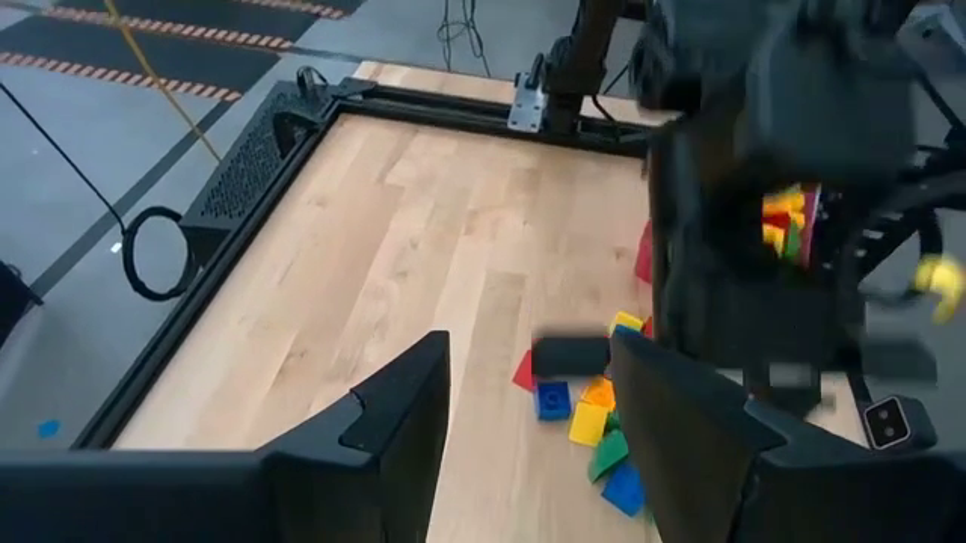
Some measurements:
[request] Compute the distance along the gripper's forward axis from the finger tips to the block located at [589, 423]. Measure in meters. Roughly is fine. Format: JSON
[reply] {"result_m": 0.30}
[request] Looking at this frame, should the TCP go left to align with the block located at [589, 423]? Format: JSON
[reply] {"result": false}
